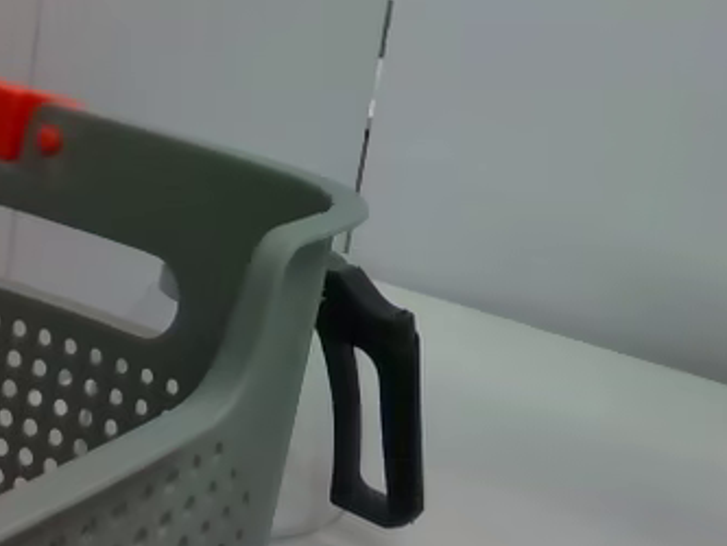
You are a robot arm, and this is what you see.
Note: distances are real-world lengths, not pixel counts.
the spot at pixel (518, 153) → the spot at pixel (577, 453) length: 27.5 centimeters
depth at the spot at pixel (228, 215): 39.6 centimeters
3D dist the spot at pixel (228, 215) to the spot at pixel (542, 219): 56.8 centimeters
